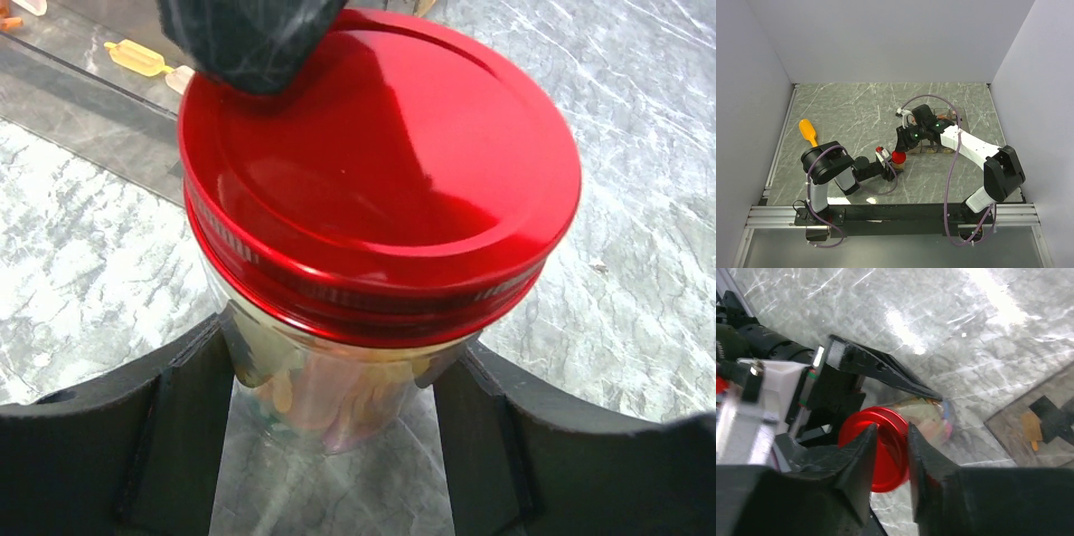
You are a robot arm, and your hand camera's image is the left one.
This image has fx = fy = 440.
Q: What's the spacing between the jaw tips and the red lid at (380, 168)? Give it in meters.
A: 0.090
